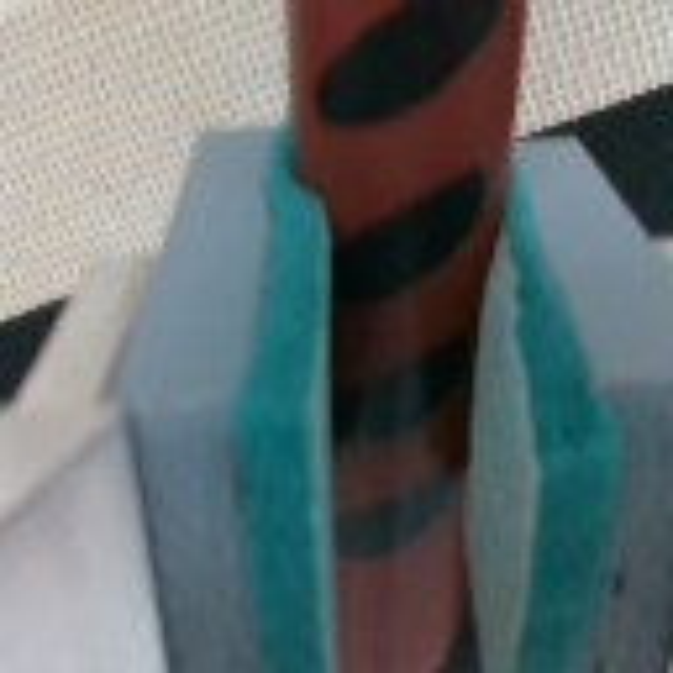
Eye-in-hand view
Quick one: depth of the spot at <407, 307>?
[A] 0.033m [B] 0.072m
B
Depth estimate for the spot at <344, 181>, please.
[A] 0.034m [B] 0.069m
B
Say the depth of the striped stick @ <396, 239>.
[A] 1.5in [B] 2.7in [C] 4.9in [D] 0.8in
B
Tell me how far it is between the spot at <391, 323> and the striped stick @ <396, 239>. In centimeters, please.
0.7cm
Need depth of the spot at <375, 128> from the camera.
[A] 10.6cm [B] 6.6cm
B
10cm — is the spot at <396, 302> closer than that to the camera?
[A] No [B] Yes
B
